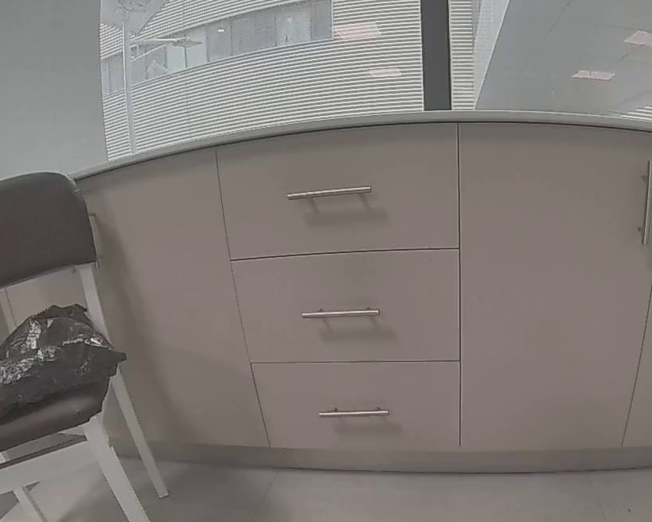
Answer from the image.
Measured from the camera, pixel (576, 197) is 0.633 m away.
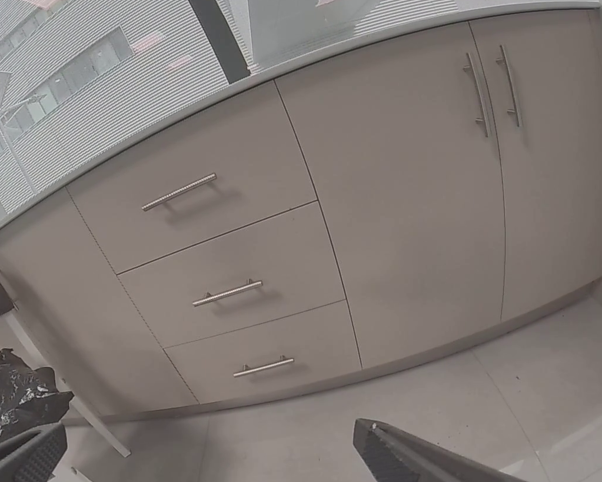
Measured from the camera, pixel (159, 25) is 0.776 m away.
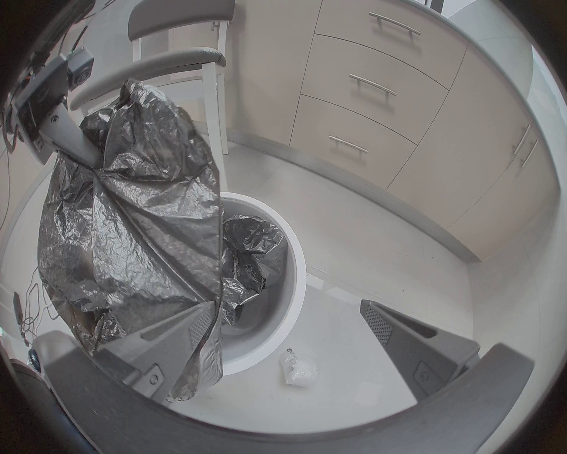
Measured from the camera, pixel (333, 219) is 0.563 m away.
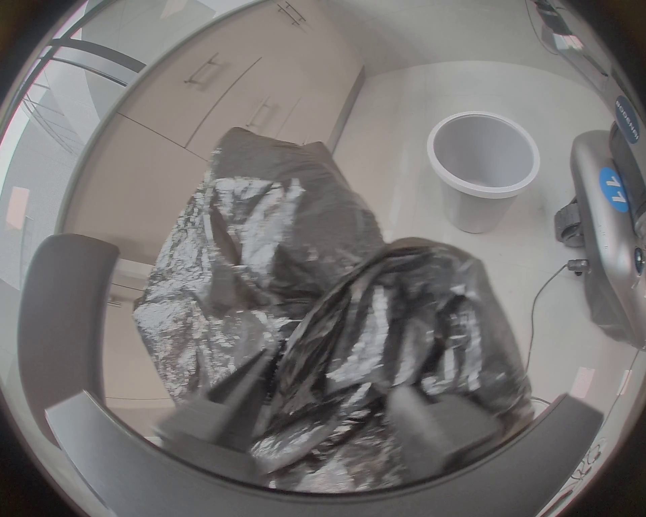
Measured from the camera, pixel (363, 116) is 0.796 m away.
